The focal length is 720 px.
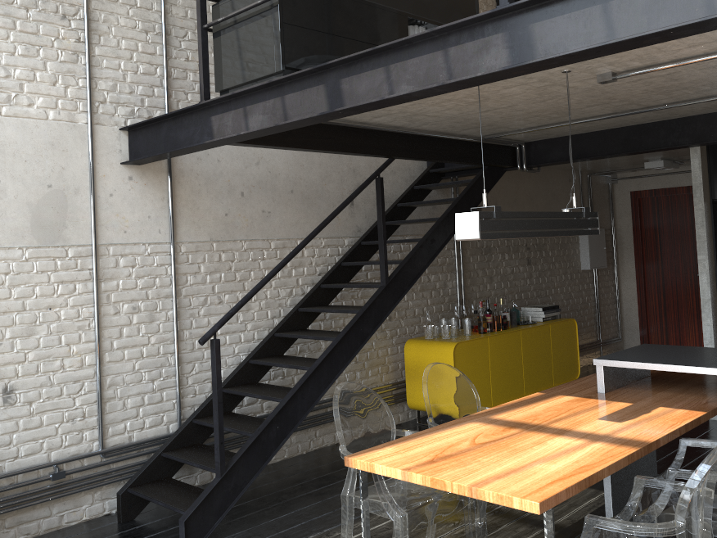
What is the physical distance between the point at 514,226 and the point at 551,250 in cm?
584

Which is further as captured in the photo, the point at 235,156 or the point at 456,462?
the point at 235,156

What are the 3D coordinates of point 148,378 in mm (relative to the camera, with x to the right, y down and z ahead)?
(-1416, 737, 4911)

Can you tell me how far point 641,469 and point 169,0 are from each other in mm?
4394

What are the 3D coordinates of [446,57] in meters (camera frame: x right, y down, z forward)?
(0.36, -0.87, 2.95)

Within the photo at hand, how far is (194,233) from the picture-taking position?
5.18 meters

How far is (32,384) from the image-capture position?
435 cm

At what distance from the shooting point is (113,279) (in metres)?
4.74

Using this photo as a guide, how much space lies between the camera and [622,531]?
2457 mm

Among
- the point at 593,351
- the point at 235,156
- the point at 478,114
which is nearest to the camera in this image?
the point at 478,114

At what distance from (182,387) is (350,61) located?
9.18 ft

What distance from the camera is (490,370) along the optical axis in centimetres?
668

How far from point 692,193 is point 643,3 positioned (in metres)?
7.77

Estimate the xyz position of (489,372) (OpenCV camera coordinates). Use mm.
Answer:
(1187, 928, 6672)

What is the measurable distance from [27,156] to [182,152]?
0.94 meters

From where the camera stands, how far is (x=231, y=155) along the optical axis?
213 inches

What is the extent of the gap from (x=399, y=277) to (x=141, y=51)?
244 cm

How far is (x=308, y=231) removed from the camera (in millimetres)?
5969

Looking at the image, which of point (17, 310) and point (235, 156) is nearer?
point (17, 310)

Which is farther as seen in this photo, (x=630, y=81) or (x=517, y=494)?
(x=630, y=81)

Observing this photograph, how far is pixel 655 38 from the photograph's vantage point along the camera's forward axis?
2.37 meters

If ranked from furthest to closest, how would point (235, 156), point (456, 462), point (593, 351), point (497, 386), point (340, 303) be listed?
point (593, 351) > point (497, 386) > point (340, 303) > point (235, 156) > point (456, 462)

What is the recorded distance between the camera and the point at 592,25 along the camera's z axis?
98.8 inches
